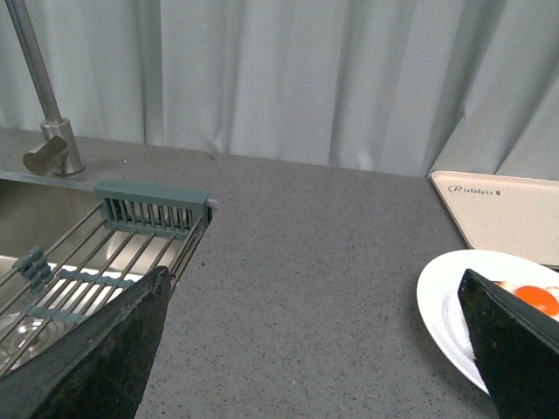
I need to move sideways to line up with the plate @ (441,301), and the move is 17.6 cm right.
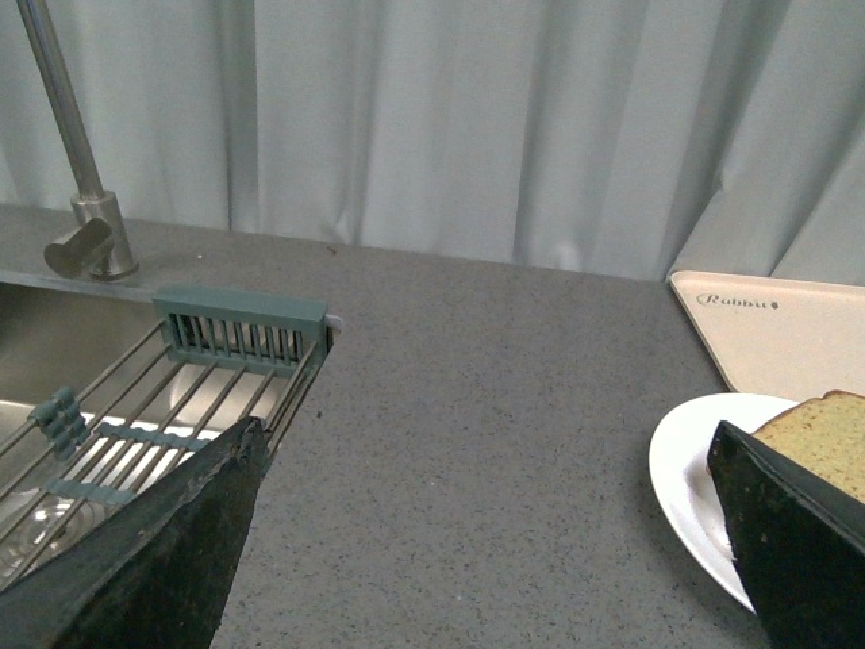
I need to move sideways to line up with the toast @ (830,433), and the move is 26.6 cm right.
